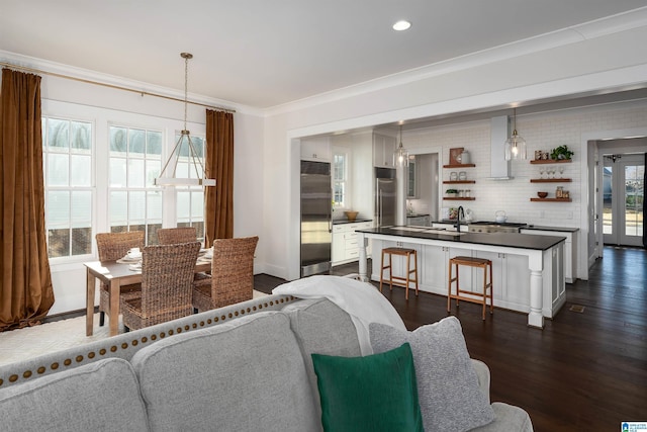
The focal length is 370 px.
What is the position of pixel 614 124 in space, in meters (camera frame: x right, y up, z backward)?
(4.44, 1.39, -5.64)

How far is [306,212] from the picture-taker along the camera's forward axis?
6.20 meters

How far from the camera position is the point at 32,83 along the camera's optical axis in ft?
12.9

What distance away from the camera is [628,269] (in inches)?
262

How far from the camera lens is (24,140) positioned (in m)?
3.86

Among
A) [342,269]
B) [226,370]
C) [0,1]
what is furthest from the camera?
[342,269]

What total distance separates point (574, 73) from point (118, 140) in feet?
16.7

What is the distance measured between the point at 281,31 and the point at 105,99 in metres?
2.65

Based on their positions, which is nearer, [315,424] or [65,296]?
[315,424]

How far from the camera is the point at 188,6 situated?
2875 mm

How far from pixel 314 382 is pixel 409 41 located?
3238 mm

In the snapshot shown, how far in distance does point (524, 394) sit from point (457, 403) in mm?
1578

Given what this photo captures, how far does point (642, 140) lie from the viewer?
730cm

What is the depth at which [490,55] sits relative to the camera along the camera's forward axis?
371 cm

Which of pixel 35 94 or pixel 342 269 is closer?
pixel 35 94

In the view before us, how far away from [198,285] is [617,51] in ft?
14.2

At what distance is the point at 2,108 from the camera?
3.76 m

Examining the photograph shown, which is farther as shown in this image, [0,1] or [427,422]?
[0,1]

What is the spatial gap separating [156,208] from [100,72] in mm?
1799

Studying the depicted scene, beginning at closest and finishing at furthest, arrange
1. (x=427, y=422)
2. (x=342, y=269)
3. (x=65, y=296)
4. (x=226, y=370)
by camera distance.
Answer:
1. (x=226, y=370)
2. (x=427, y=422)
3. (x=65, y=296)
4. (x=342, y=269)

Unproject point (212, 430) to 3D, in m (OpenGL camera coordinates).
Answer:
(-0.31, -0.60, -1.03)

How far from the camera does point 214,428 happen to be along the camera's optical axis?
1037 millimetres

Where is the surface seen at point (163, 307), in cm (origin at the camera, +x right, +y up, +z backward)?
(-130, -74, -299)
